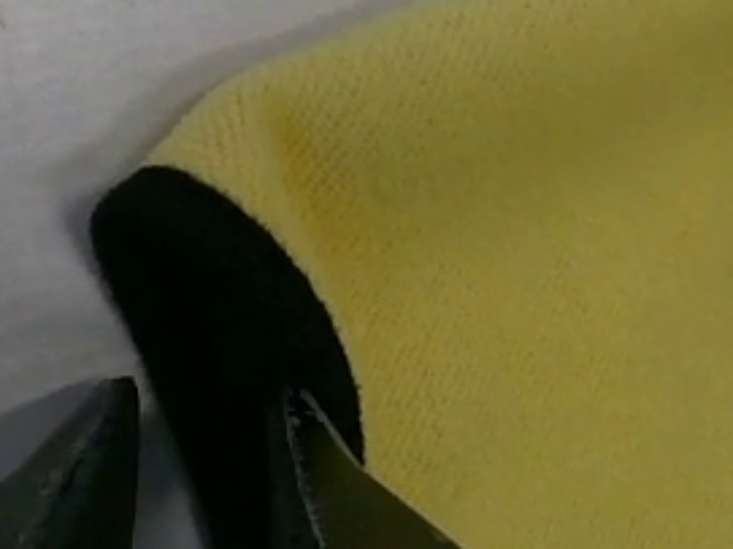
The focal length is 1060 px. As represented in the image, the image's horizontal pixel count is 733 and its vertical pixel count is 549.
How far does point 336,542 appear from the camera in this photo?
90 millimetres

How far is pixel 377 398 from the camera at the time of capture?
166mm

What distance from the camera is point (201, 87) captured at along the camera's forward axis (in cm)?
15.2

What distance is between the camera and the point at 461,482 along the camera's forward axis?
0.577 feet

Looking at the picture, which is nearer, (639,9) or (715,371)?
(639,9)

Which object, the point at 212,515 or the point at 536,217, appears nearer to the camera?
the point at 212,515

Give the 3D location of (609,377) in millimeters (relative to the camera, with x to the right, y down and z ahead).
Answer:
(42, 18, 189)

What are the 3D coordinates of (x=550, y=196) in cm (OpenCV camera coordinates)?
(3.0, -1.3, 17.7)

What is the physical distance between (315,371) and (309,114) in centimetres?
3.7

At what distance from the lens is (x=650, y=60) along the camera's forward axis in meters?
0.179

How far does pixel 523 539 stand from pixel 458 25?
86 mm

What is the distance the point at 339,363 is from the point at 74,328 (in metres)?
0.038

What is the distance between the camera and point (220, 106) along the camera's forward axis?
0.145 meters

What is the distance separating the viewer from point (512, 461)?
180 millimetres

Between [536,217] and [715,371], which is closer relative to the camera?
[536,217]

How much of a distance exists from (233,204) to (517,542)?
80 millimetres

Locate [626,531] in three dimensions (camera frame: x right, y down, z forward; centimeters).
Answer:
(4.5, 4.5, 19.4)

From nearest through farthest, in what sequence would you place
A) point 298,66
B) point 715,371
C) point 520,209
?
1. point 298,66
2. point 520,209
3. point 715,371

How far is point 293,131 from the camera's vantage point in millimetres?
151

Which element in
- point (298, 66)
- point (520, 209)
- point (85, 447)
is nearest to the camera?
point (85, 447)

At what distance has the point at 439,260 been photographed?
169 millimetres

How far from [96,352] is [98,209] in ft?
0.071

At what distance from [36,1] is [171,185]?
1.24 inches
